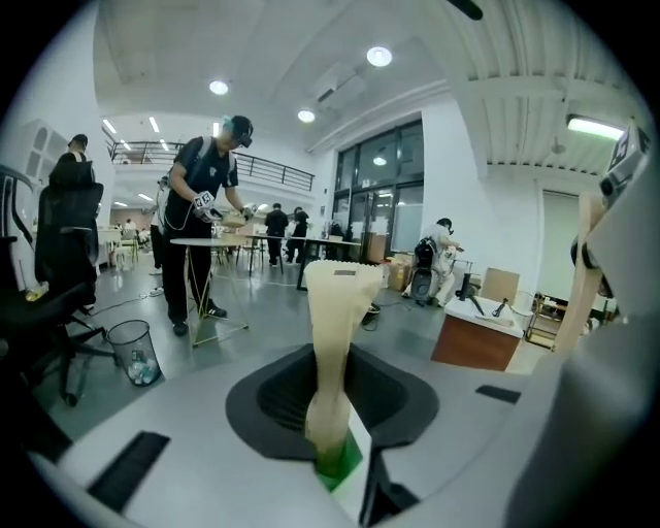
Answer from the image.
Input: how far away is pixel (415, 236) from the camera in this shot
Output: Somewhere near 361.5cm.
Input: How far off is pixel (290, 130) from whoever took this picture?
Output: Estimated at 488.0cm.
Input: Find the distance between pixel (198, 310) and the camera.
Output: 114.5cm from the camera.
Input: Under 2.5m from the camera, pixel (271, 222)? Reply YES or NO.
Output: NO
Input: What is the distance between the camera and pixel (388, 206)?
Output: Close to 416.1cm.
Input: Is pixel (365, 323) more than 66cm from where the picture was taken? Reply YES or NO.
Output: YES
